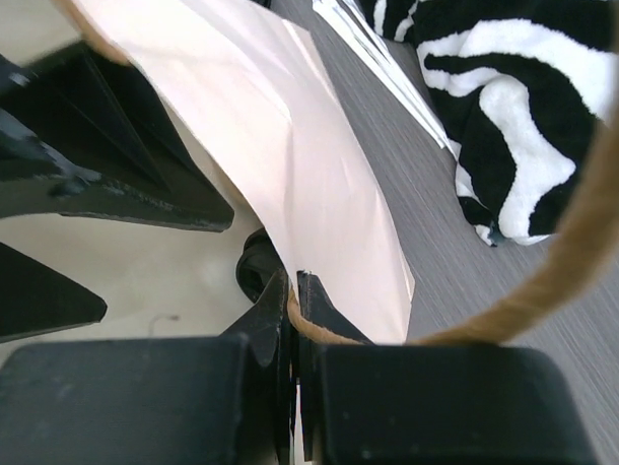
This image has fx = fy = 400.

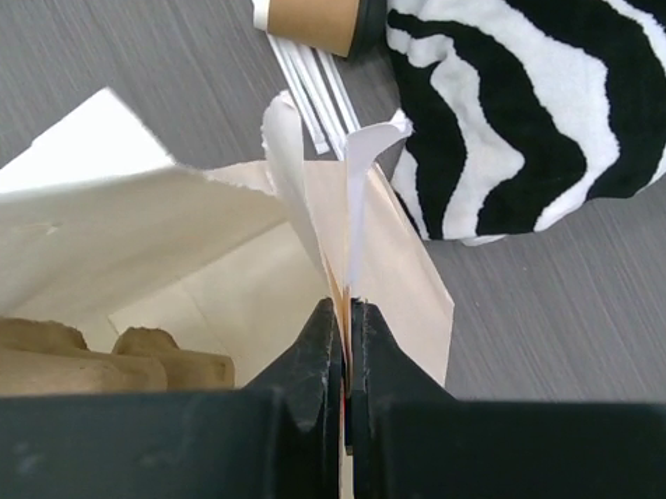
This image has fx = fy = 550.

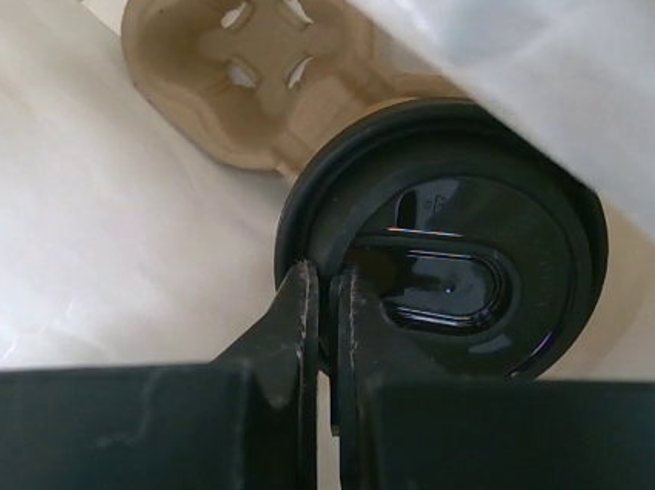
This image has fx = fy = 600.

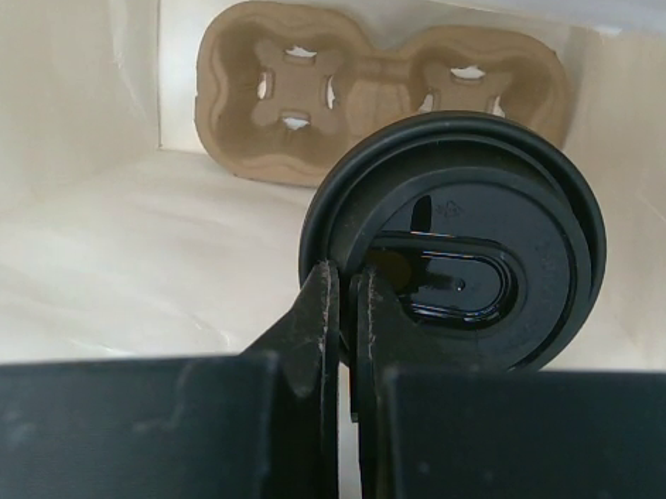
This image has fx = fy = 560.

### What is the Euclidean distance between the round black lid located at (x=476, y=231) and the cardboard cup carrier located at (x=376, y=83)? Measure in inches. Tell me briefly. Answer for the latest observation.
They're about 7.3 inches apart.

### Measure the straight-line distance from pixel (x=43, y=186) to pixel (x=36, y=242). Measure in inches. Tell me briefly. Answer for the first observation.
That's roughly 14.5 inches.

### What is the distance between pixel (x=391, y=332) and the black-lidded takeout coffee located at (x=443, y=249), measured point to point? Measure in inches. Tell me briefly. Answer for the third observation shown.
Around 2.3 inches.

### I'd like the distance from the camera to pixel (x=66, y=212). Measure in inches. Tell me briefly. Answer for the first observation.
It's about 4.1 inches away.

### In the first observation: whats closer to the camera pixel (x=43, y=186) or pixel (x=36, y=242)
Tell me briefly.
The closer one is pixel (x=43, y=186).

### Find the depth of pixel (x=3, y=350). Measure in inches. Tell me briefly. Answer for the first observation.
15.0 inches or so.

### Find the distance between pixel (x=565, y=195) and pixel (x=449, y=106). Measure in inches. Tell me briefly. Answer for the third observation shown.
The distance is about 1.5 inches.

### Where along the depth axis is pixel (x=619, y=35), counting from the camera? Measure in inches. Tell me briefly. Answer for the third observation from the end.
Approximately 15.7 inches.

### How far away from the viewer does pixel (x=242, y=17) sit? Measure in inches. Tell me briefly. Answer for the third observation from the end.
Approximately 20.3 inches.

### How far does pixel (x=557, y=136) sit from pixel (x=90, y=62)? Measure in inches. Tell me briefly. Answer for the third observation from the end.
My estimate is 15.8 inches.

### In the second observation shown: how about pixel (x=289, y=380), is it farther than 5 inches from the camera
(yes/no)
No.

